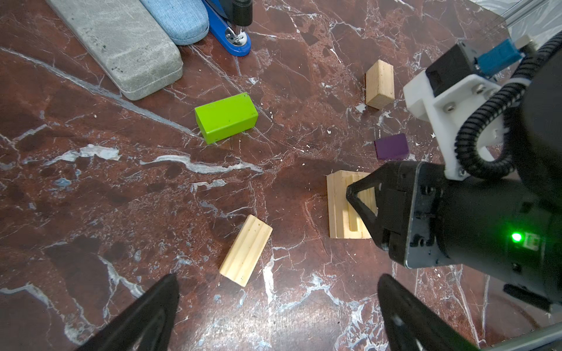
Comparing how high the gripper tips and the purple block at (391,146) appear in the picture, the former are lower.
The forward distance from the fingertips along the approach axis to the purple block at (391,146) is 8.6 in.
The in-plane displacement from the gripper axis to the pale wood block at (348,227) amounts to 3.2 in right and 2.5 in down.
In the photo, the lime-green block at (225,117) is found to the left of the gripper.
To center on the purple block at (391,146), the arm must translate right.
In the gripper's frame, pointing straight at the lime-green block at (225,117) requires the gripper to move up.
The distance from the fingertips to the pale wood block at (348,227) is 6.1 in.
